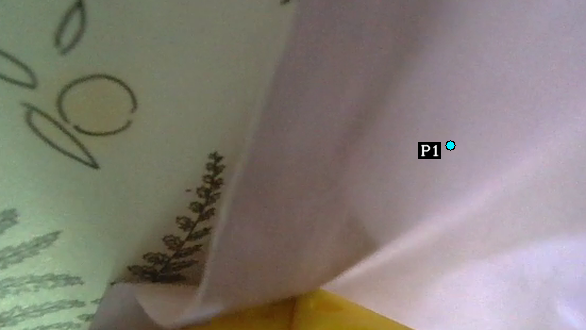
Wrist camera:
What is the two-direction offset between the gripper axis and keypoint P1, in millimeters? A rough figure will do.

26 mm right and 43 mm up.

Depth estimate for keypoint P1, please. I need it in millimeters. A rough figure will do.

70 mm.

